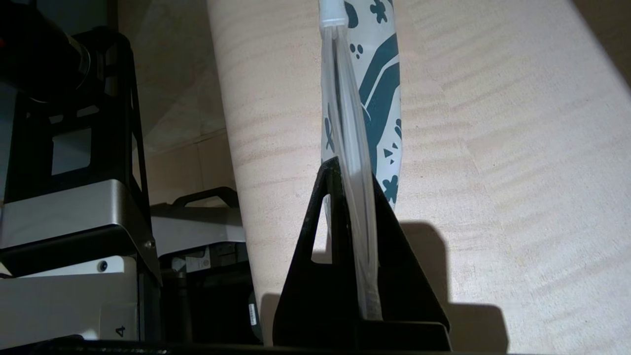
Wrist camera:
Question: closest to cam between pixel (x=544, y=109) and pixel (x=46, y=314)?
Answer: pixel (x=544, y=109)

Question: If I'm looking through this camera, how far away is pixel (x=465, y=39)?
Answer: 0.178 m

Question: Estimate the camera's range to pixel (x=288, y=146).
Answer: 0.179 m

